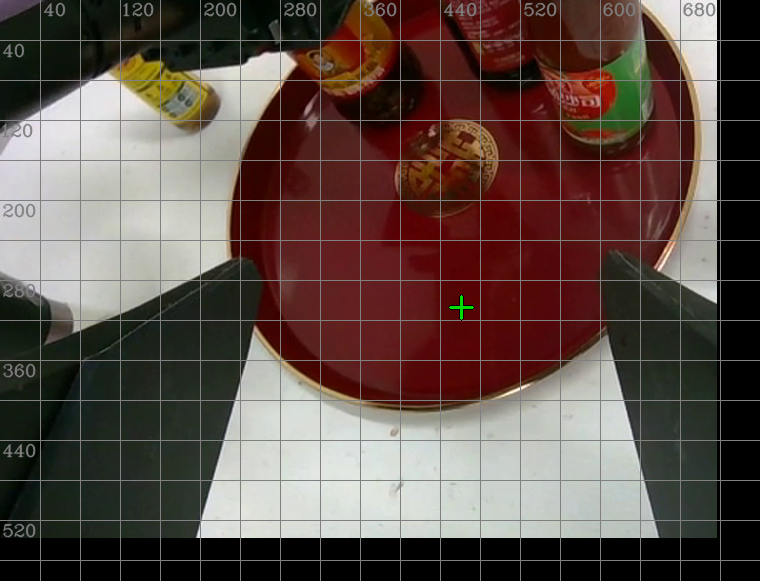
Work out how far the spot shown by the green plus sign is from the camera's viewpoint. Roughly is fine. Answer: 33 centimetres.
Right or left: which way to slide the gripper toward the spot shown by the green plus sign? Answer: Right.
